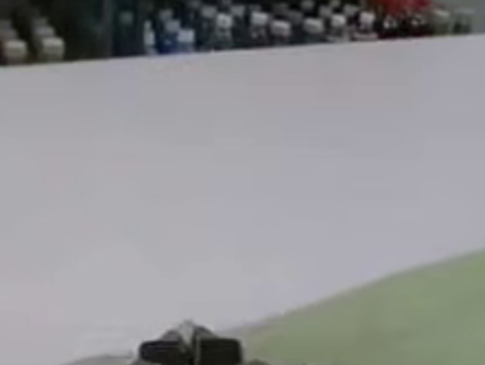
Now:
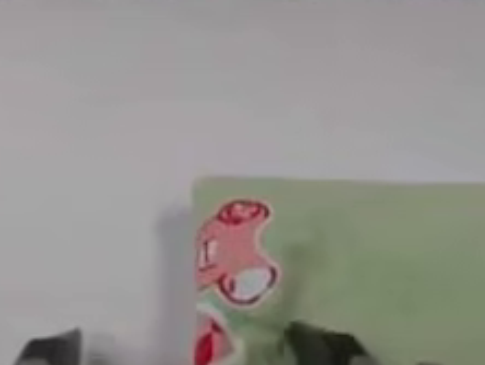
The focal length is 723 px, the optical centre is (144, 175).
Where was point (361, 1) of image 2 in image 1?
[181, 68]
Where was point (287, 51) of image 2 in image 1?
[143, 132]
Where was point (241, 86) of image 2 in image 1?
[121, 179]
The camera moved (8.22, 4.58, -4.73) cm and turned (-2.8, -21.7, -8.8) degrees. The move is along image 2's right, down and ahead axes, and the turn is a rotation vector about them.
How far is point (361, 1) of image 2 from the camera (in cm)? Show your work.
Same point in image 1: (181, 68)
Lens distortion: small
Without the rotation = (181, 68) rotated by (2.8, 21.7, 8.8) degrees = (498, 49)
Parallax in x = 498 - 361 = 137 px
Pixels from centre = 498 - 144 = 354 px
Depth = (focal length · move right - pixels from centre · move ahead) / parallax = (723 · 8.22 - 354 · (-4.73)) / 137 = (5943.06 - (-1674.42)) / 137 = 7617.48 / 137 = 55.6 cm
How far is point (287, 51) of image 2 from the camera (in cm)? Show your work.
Same point in image 1: (143, 132)
Lens distortion: small
Without the rotation = (143, 132) rotated by (2.8, 21.7, 8.8) degrees = (440, 114)
Parallax in x = 440 - 287 = 153 px
Pixels from centre = 440 - 144 = 296 px
Depth = (focal length · move right - pixels from centre · move ahead) / parallax = (723 · 8.22 - 296 · (-4.73)) / 153 = (5943.06 - (-1400.08)) / 153 = 7343.14 / 153 = 48.0 cm
